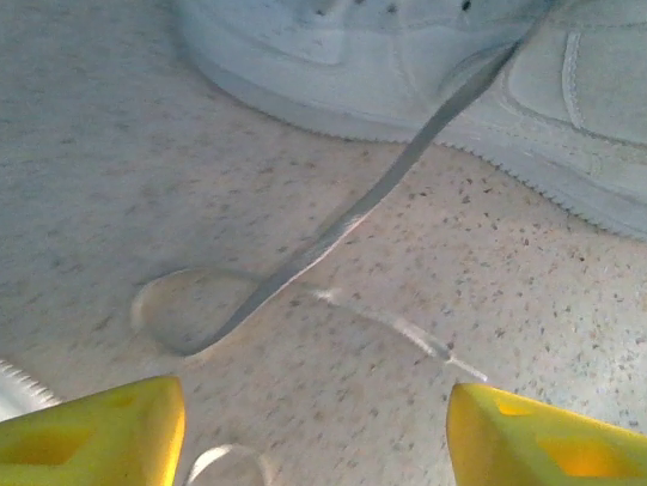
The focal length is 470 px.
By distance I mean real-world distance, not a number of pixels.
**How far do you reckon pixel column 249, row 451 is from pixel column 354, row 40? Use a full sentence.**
The direct distance between pixel column 249, row 451 and pixel column 354, row 40 works out to 179 mm.

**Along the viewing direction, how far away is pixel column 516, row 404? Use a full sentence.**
Relative to the camera, pixel column 516, row 404 sits at a depth of 81 mm.

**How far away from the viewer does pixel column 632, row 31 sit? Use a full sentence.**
The scene depth at pixel column 632, row 31 is 132 mm.

